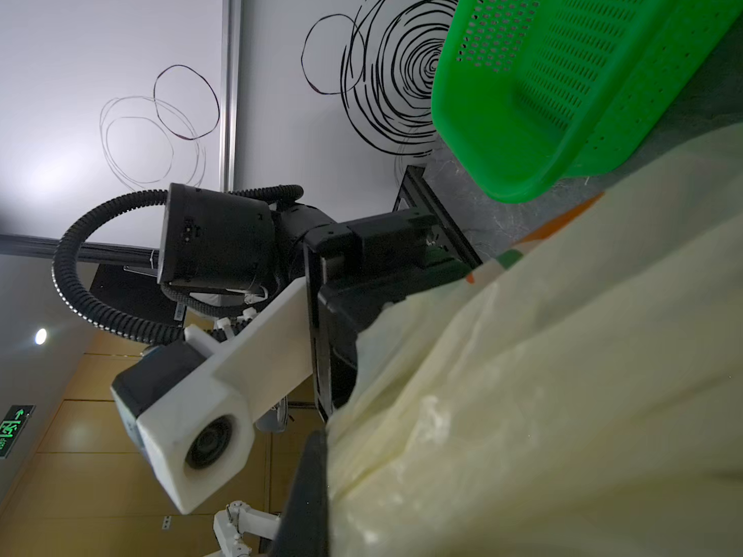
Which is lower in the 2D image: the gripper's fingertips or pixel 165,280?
The gripper's fingertips are lower in the 2D image.
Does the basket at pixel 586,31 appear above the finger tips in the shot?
Yes.
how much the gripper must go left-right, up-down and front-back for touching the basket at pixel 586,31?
To get to the basket at pixel 586,31: 10.0 in right, 4.7 in up and 13.1 in forward.
